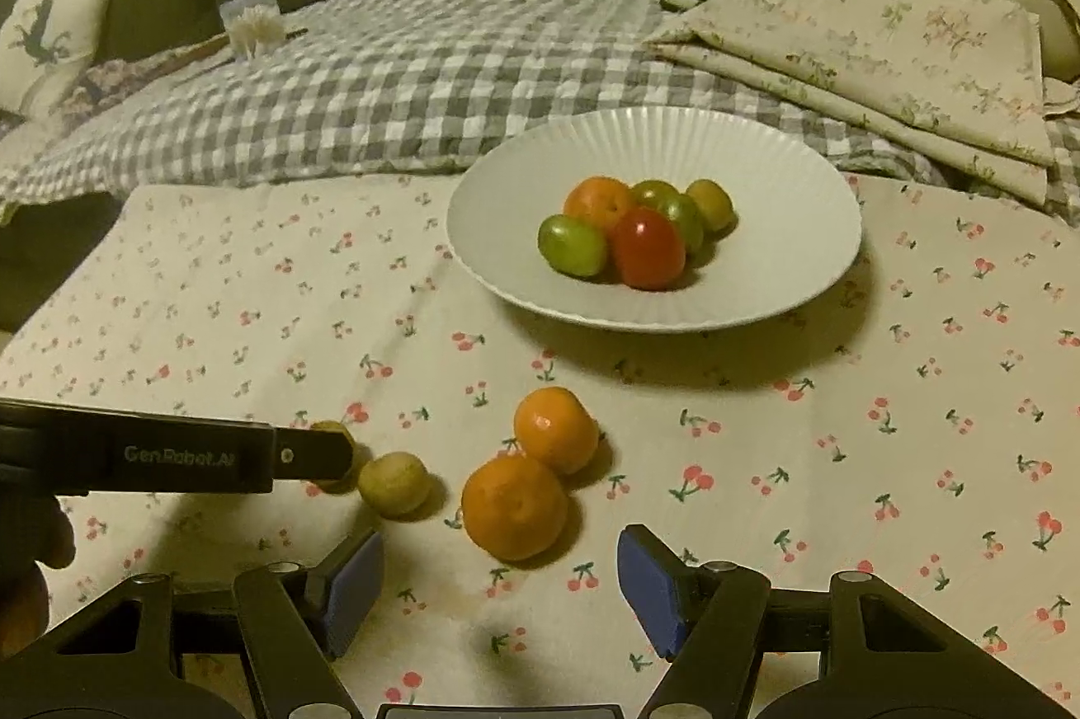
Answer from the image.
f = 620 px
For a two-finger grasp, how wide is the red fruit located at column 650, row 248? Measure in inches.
The red fruit located at column 650, row 248: about 1.5 in.

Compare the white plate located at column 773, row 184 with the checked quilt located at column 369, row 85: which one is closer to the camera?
The white plate is closer.

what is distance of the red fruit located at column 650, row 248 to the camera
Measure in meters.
It's roughly 0.271 m from the lens.

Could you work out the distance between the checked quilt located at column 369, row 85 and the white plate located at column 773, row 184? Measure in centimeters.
That's roughly 31.4 cm.

